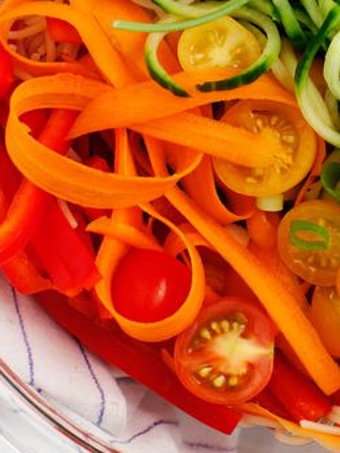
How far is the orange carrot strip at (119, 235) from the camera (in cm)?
68.2
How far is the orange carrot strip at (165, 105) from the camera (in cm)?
67.5
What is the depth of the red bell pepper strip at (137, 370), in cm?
70.4
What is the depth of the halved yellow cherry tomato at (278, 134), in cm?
68.5
